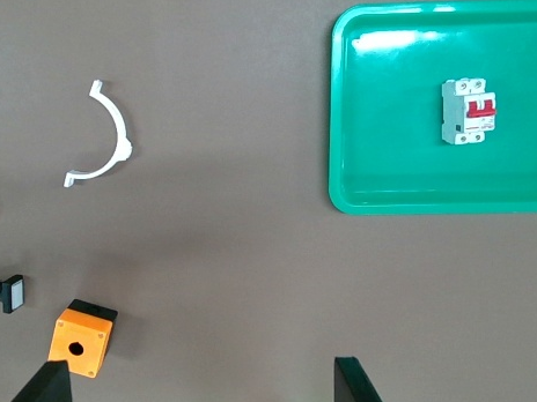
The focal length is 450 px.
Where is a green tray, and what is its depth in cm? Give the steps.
Pixel: (534, 46)
Edges: (462, 2), (465, 212)
Size in pixels = sqrt((465 - 462)**2 + (212 - 2)**2) = 210 px
Real size ~ 26.3 cm
Distance from the camera = focal length * real size / size in pixels = 450 * 26.3 / 210 = 56.4 cm
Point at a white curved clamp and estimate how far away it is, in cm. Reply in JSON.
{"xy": [122, 153], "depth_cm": 60.2}
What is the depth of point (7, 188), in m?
0.644
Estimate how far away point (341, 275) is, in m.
0.653
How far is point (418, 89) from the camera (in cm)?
58.3
